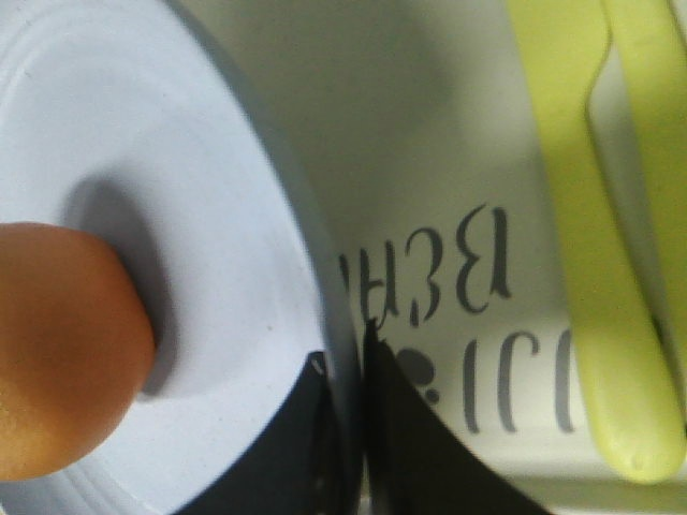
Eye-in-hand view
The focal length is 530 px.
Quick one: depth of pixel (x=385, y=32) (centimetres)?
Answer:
Maybe 17.1 centimetres.
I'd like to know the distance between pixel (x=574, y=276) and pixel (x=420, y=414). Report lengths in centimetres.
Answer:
They're about 7.7 centimetres apart.
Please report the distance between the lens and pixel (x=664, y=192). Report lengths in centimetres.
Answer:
Roughly 12.5 centimetres.
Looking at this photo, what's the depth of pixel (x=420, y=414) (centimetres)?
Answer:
It's 8.5 centimetres away.
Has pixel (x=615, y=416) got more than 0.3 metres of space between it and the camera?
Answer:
No
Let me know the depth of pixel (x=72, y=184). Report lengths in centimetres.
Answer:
That's 18.2 centimetres.
